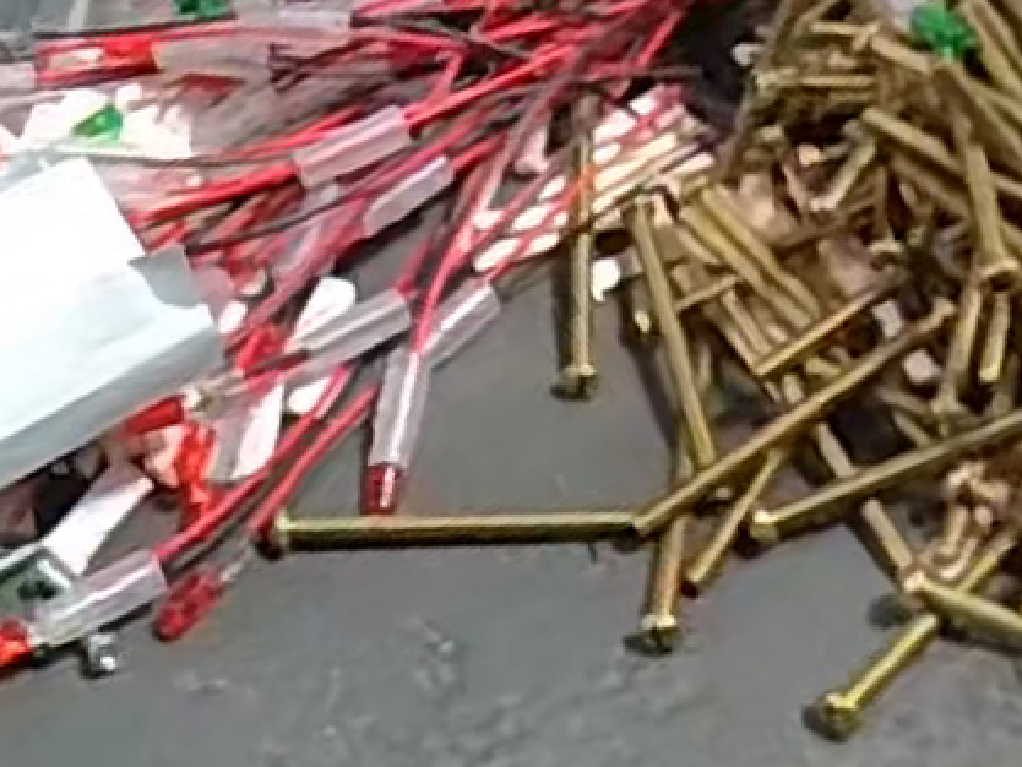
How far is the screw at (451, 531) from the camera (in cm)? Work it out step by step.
Edge pixels: (267, 536), (634, 521)
Real size: about 5.4 cm
Size in pixels = sqrt((634 - 267)^2 + (536 - 521)^2) = 367 px
Focal length: about 1780 px
Depth = focal length * real size / size in pixels = 1780 * 5.4 / 367 = 26.2 cm
